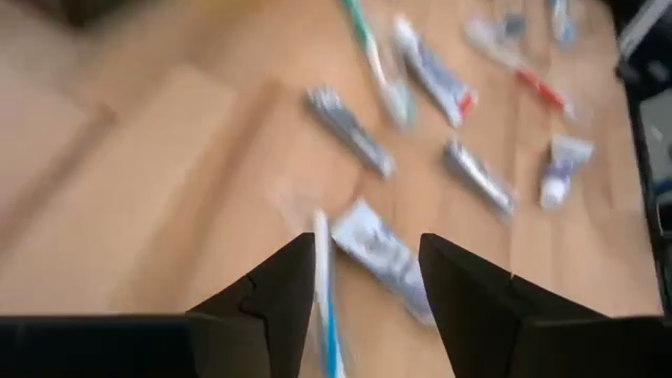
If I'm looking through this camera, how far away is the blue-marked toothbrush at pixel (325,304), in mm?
182
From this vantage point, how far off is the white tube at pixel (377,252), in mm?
201
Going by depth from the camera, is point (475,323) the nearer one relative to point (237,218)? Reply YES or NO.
YES.
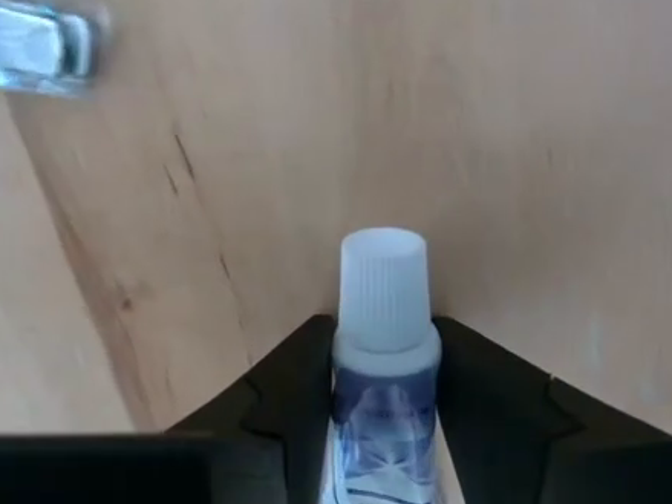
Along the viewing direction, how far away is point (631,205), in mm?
99
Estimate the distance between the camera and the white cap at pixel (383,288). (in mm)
86
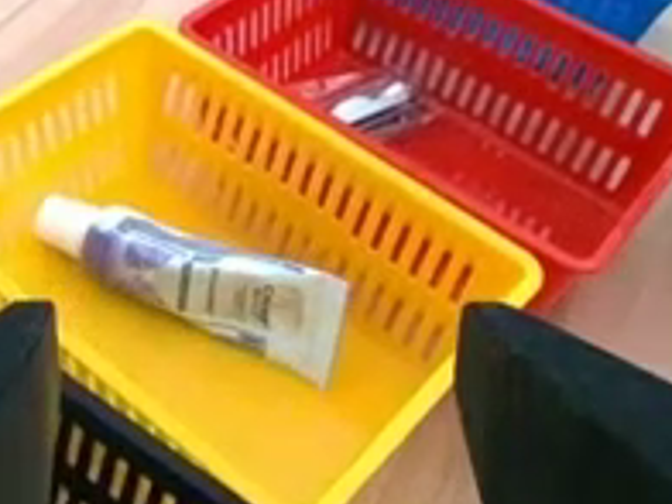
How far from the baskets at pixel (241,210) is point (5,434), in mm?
281
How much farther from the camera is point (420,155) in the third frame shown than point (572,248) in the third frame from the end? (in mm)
122
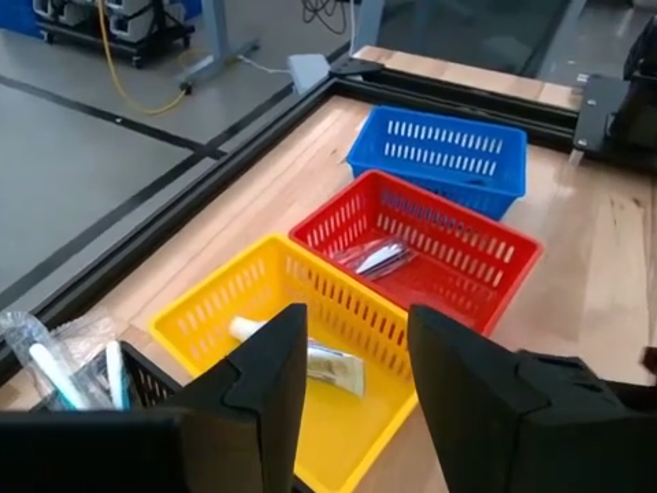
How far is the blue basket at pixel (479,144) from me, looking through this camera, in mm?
453
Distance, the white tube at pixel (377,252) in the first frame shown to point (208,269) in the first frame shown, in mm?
94
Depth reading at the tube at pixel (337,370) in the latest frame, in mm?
286
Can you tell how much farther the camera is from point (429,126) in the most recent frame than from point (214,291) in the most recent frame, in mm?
166
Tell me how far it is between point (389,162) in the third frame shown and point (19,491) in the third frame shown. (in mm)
274
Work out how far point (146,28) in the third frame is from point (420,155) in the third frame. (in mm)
121
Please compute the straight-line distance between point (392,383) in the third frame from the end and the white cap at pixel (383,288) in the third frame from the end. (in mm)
17
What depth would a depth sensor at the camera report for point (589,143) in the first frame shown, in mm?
379
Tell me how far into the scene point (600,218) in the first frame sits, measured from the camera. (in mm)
335
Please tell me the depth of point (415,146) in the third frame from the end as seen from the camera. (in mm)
97
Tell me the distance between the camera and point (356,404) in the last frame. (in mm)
287
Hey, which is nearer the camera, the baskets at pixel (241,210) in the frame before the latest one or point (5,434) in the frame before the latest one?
point (5,434) in the frame before the latest one
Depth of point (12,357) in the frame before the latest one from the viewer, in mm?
90
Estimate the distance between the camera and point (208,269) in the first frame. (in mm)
172
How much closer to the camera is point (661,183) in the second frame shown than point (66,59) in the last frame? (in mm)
2646
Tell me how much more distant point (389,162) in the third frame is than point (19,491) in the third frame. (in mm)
267
